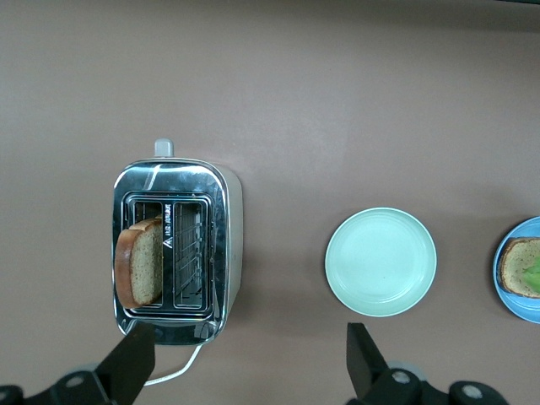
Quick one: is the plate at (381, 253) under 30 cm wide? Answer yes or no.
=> yes
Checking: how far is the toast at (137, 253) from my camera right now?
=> It's roughly 0.389 m from the lens.
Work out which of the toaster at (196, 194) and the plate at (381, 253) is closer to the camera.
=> The toaster, by the look of it.
